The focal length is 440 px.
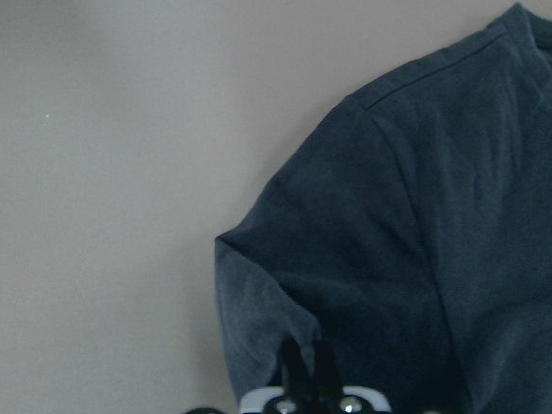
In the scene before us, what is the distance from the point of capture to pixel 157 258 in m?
0.22

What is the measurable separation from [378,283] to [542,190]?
119mm

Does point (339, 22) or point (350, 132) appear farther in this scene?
point (339, 22)

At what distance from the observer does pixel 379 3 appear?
0.31m

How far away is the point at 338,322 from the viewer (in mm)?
213

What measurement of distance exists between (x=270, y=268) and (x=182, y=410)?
75 millimetres

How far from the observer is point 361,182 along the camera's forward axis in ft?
0.80

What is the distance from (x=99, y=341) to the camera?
20.1cm

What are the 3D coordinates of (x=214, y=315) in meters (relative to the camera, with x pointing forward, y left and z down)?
(0.215, 0.030, 0.052)

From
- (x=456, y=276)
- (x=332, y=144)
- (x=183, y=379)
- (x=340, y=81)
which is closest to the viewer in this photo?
(x=183, y=379)

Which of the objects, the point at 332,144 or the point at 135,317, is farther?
the point at 332,144

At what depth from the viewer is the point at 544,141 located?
27.0cm

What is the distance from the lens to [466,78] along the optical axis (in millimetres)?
283

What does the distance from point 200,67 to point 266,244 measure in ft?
0.38

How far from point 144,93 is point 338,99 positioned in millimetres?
115

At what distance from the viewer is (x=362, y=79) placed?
284mm

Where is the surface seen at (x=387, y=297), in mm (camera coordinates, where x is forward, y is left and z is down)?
(221, -55, 45)

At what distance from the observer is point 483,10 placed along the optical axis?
32.9 cm

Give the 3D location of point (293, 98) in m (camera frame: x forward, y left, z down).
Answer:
(0.268, -0.011, -0.065)

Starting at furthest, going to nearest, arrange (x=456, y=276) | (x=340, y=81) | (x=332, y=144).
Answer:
(x=340, y=81) → (x=332, y=144) → (x=456, y=276)

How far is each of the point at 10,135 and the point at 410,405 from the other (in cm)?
23.9

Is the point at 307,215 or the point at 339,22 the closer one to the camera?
the point at 307,215

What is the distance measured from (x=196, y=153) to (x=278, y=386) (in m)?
0.14
